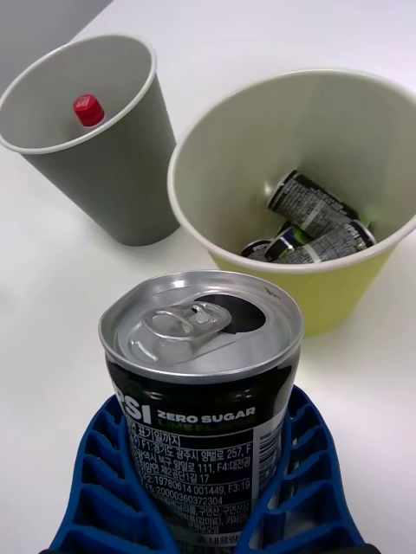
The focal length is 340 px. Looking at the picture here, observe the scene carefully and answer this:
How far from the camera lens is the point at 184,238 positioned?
0.54m

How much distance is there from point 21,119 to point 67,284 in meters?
0.24

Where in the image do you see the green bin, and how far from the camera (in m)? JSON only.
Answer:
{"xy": [316, 299], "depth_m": 0.283}

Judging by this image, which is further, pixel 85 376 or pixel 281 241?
pixel 85 376

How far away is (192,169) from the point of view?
12.48 inches

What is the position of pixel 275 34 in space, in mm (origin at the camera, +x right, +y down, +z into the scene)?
(149, -520, 711)

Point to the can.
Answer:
[204, 381]

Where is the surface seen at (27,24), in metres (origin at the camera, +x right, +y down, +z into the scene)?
(-0.451, -0.651, 0.859)

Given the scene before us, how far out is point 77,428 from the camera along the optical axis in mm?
428

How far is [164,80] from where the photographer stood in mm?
737

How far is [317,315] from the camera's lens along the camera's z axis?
13.03 inches

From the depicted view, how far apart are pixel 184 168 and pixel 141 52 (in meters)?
0.20

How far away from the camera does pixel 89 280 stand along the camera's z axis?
1.778ft

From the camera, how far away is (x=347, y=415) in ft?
1.22

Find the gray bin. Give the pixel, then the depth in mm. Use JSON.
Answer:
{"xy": [94, 138], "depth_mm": 342}

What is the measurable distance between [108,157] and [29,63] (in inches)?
29.93

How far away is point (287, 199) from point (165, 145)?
6.76 inches

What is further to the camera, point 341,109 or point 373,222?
point 373,222

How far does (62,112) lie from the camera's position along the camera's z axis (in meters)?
0.46

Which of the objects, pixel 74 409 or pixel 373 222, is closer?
pixel 373 222
